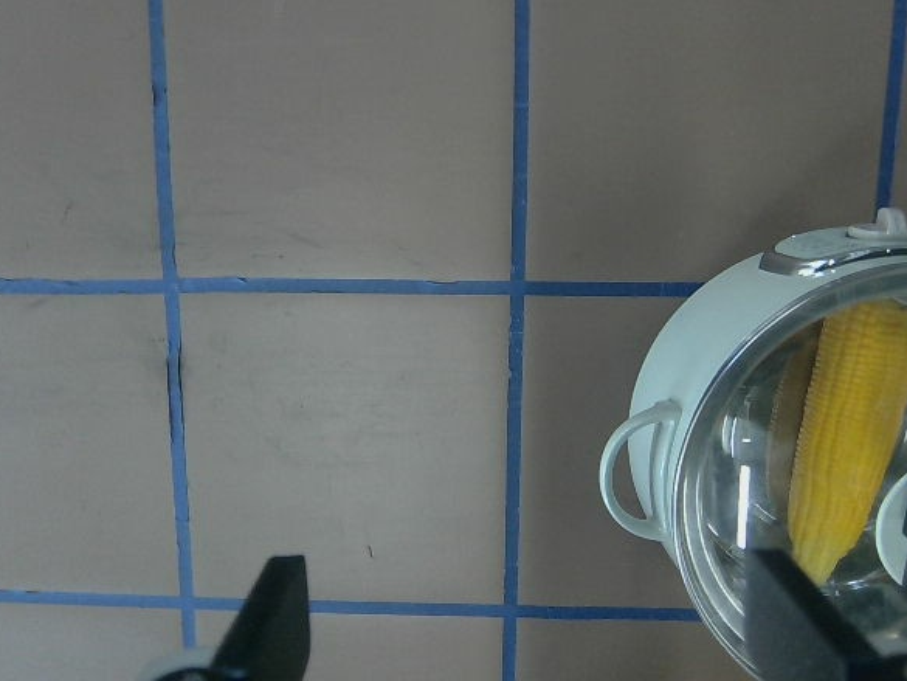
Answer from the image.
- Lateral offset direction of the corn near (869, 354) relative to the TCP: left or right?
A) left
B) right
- B
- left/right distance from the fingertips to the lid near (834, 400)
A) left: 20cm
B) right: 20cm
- B
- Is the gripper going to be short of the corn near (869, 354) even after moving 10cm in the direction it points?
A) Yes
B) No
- A
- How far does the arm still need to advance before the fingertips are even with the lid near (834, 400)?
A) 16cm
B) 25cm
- B
